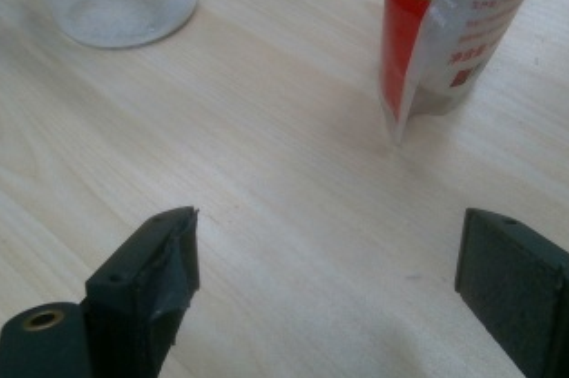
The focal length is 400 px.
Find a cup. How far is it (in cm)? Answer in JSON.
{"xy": [109, 17], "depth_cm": 20.9}
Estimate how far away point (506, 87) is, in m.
0.188
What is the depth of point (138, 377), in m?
0.064
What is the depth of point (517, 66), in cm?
19.7
